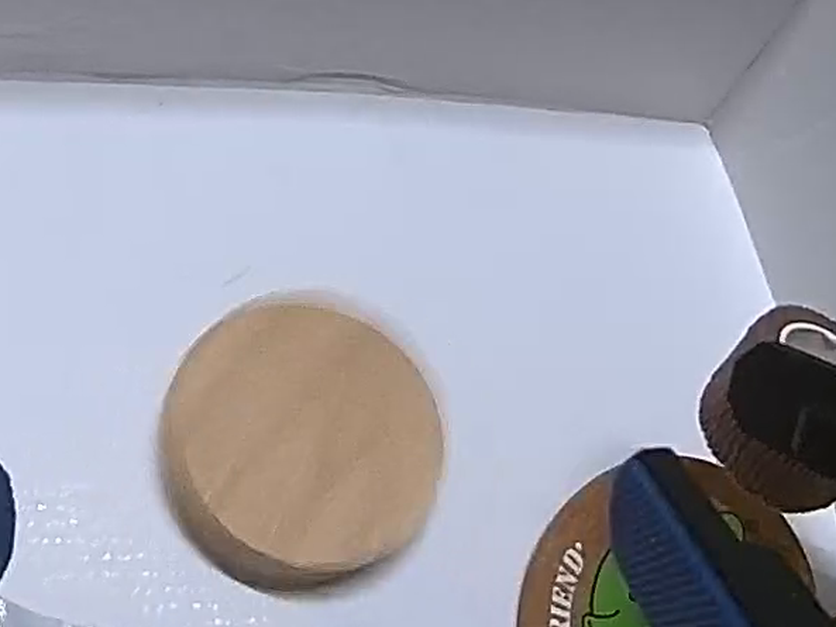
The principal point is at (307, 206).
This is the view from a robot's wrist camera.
Input: Suppose the camera sits at the origin with axes x forward, y left, z up. Where, in m, is the wooden disc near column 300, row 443?
Output: (0.196, 0.001, -0.049)
